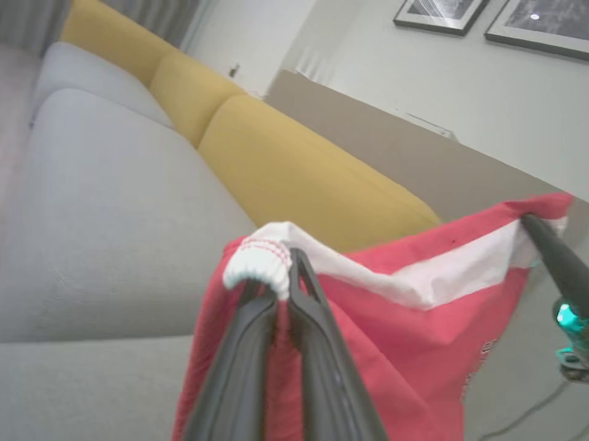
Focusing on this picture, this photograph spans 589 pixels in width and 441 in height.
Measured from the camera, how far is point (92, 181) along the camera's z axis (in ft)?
1.945

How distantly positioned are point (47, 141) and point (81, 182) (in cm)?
27.1

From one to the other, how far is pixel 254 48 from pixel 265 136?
121.1 centimetres

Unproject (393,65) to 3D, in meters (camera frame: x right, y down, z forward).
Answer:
(0.503, -0.792, 1.568)

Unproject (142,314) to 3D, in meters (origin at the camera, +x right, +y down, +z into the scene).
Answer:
(-0.237, 0.147, 0.447)

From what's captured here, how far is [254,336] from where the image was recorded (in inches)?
2.74

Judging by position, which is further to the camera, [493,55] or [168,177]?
[493,55]

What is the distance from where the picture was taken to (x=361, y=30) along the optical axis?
1773 millimetres

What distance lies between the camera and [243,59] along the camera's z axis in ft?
6.773

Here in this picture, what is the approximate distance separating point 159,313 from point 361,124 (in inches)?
41.71

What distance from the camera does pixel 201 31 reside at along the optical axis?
2.792 meters

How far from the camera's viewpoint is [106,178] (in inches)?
24.61

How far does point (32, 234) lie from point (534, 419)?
1.254m

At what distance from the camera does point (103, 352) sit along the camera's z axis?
0.290m

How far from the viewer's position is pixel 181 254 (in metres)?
0.550

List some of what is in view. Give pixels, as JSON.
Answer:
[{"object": "garment", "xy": [415, 343]}]

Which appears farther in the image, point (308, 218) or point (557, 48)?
point (557, 48)

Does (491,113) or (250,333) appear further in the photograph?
(491,113)
